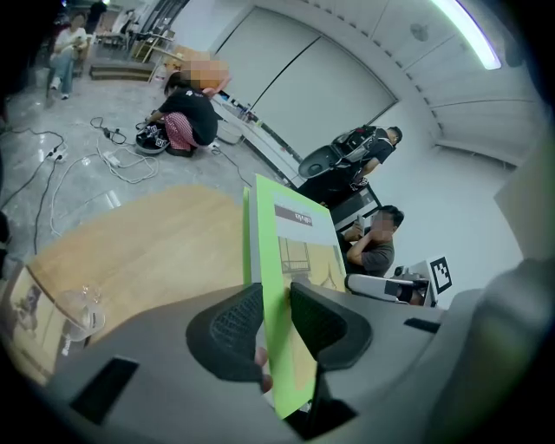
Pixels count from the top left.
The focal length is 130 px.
Of the surface at 267,287 and the surface at 349,119, the one farther from the camera is the surface at 349,119.
The camera's distance to the surface at 205,133 comes out to 1.00 m.
From where the picture was taken, the surface at 270,129 is about 2.30 m away.
From the camera's viewpoint, the farther of the surface at 279,130 and the surface at 358,173 is the surface at 279,130.
